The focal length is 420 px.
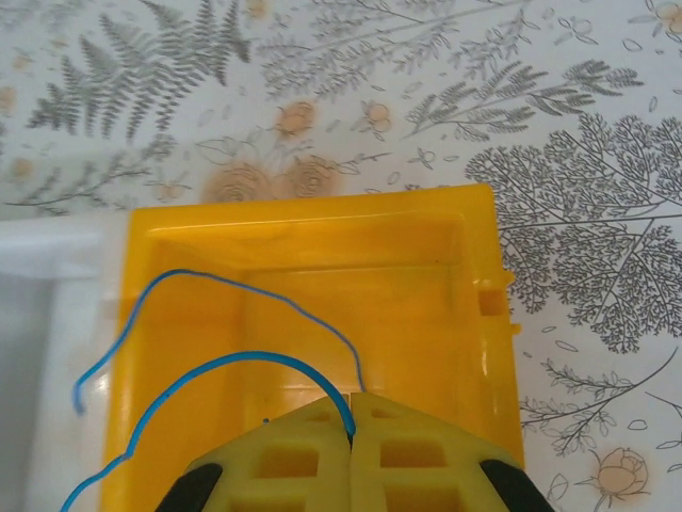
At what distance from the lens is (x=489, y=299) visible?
4.51 inches

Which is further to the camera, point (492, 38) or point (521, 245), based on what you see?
point (492, 38)

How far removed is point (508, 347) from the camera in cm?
11.3

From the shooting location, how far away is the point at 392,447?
0.235 feet

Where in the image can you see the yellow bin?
(320, 219)

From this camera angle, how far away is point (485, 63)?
210mm

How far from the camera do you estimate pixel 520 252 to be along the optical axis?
0.618 feet

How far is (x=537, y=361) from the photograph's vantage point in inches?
7.01

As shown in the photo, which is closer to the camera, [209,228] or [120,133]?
[209,228]

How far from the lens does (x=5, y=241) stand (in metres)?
0.161

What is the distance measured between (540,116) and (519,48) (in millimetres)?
39

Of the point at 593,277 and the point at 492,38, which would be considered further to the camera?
the point at 492,38

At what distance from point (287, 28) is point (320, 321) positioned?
0.557 ft

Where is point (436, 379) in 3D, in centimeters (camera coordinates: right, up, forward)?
(4.1, -5.4, 18.3)

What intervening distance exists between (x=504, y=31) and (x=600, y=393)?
178 mm

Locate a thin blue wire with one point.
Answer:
(256,355)

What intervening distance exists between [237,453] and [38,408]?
0.220 metres

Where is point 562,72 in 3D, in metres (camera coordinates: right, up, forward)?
(0.106, 0.089, 0.200)

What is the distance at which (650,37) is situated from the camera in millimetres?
194
